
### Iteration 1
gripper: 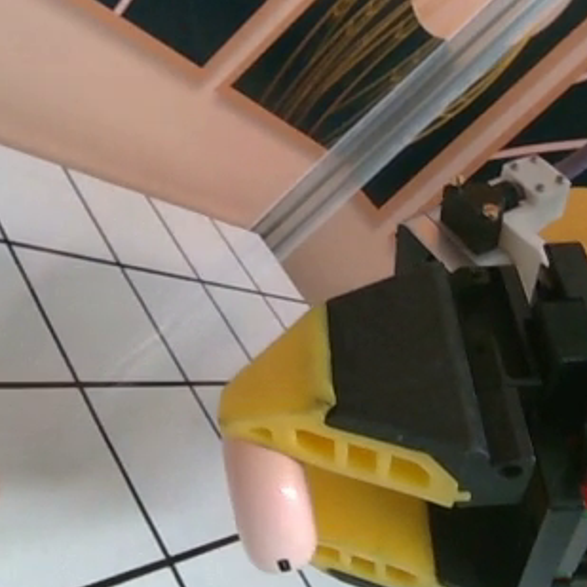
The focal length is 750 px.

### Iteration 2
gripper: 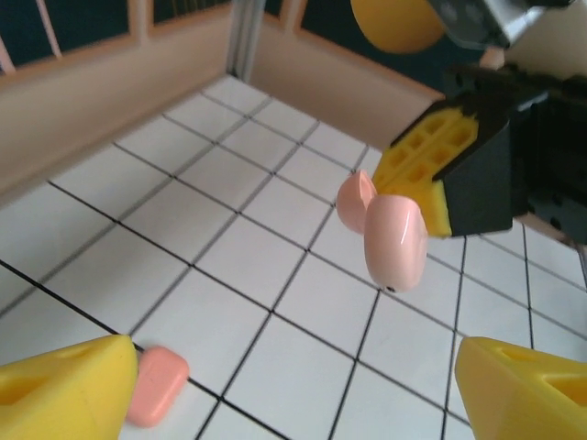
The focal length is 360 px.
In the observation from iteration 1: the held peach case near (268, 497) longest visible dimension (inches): 1.3
